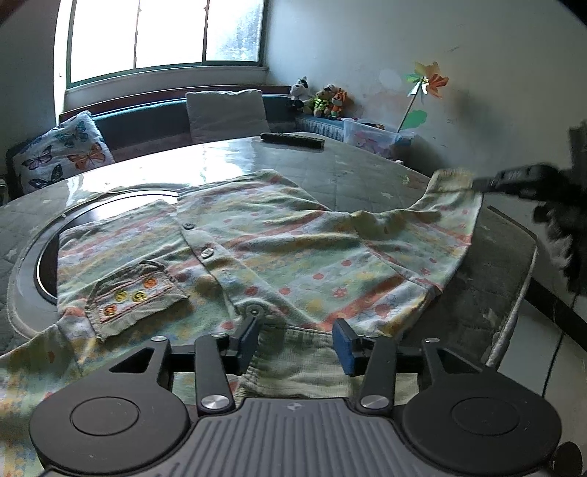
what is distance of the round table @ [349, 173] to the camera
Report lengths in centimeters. Around 49.5 cm
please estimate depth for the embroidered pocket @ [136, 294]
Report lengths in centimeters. Around 19.7 cm
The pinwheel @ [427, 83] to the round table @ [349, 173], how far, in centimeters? Around 128.9 cm
